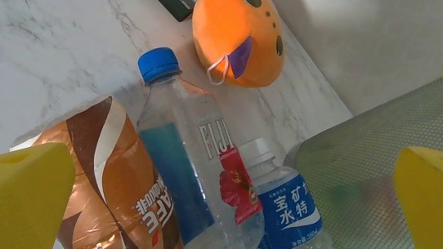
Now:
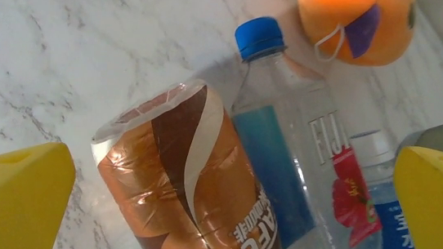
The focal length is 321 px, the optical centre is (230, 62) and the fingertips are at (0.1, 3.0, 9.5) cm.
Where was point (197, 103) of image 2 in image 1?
[104, 108]
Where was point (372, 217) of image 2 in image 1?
[253, 200]
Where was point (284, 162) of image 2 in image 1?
[180, 159]
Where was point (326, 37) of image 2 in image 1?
[214, 63]
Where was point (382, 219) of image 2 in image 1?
[263, 202]
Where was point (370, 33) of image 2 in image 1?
[245, 58]
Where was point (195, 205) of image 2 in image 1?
[104, 186]
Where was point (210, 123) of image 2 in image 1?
[114, 122]
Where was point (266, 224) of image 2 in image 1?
[163, 202]
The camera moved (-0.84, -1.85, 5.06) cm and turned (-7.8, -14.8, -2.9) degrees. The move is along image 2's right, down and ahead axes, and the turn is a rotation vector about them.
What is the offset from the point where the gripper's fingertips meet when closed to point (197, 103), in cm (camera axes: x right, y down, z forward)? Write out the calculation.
In image 1: (104, 108)
Lens distortion: small
Corrected for the turn = (104, 108) rotated by (7.8, 14.8, 2.9) degrees = (193, 58)
Shift in y = 58 - 103 = -45 px
Pixels from centre = 58 - 62 = -4 px
Depth = (focal length * move down - pixels from centre * move ahead) / shift = (321 * (-1.85) - (-4) * 5.06) / (-45) = (-593.85 - (-20.24)) / (-45) = -573.61 / (-45) = 12.7 cm
Right of the camera = (x - centre x) * depth / focal length = (197 - 230) * 12.7 / 321 = -1.3 cm
Down from the camera = (y - centre y) * depth / focal length = (103 - 62) * 12.7 / 321 = 1.6 cm
Offset = (right, down, depth) - fingertips = (-1.3, 1.6, 12.7) - (0.1, 3.0, 9.5) = (-1.4, -1.4, 3.2) cm
Would the fingertips close on that exact spot? no
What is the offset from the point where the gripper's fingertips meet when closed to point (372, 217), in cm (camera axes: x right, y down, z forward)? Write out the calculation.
In image 1: (253, 200)
Lens distortion: small
Corrected for the turn = (253, 200) rotated by (7.8, 14.8, 2.9) degrees = (331, 159)
Shift in y = 159 - 217 = -58 px
Pixels from centre = 159 - 62 = 97 px
Depth = (focal length * move down - pixels from centre * move ahead) / shift = (321 * (-1.85) - 97 * 5.06) / (-58) = (-593.85 - 490.82) / (-58) = -1084.67 / (-58) = 18.7 cm
Right of the camera = (x - centre x) * depth / focal length = (372 - 230) * 18.7 / 321 = 8.3 cm
Down from the camera = (y - centre y) * depth / focal length = (217 - 62) * 18.7 / 321 = 9.0 cm
Offset = (right, down, depth) - fingertips = (8.3, 9.0, 18.7) - (0.1, 3.0, 9.5) = (8.2, 6.0, 9.2) cm
Would the fingertips close on that exact spot? no
